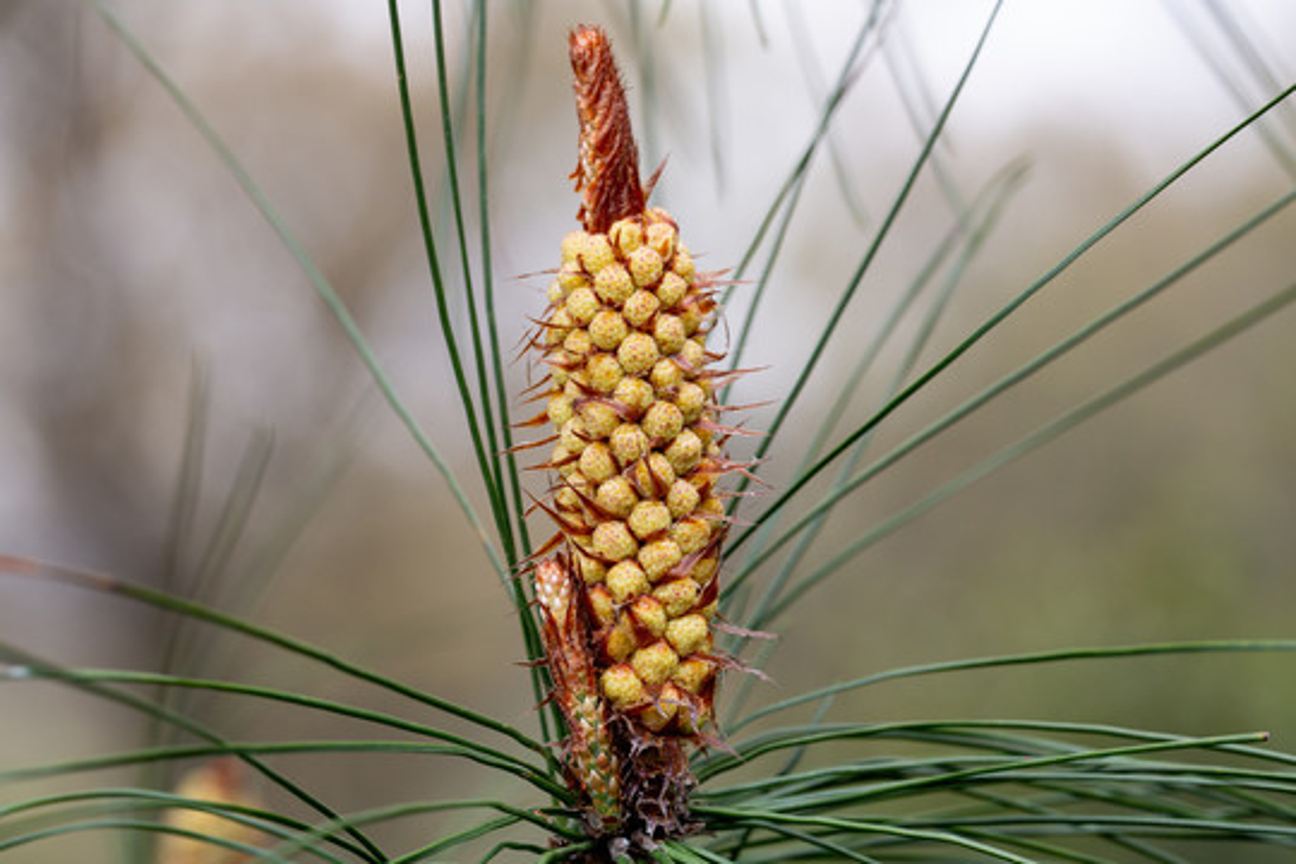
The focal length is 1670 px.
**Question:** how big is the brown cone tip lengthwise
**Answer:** Probably 2.6 cm.

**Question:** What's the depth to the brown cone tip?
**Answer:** The camera is 21.7 cm from the brown cone tip.

